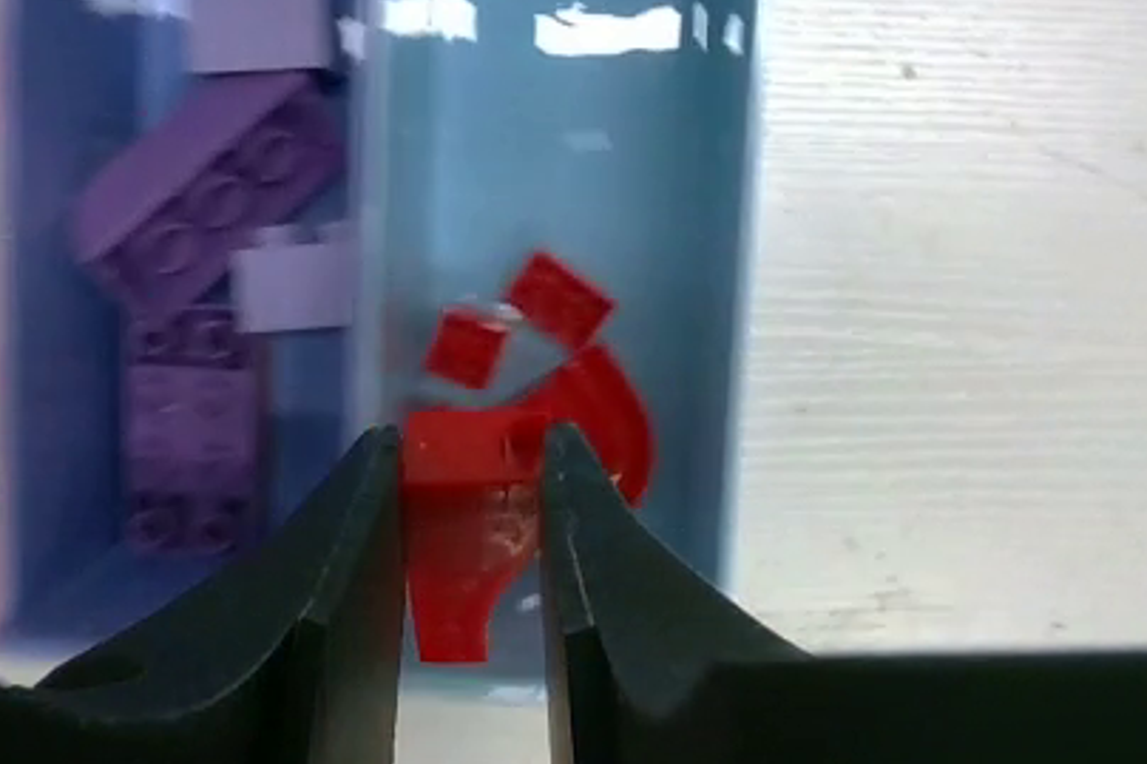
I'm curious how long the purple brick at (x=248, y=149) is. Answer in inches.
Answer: Maybe 2.5 inches.
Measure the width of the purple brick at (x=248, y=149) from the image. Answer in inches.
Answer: About 1.2 inches across.
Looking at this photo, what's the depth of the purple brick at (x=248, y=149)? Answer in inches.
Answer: Depth: 10.0 inches.
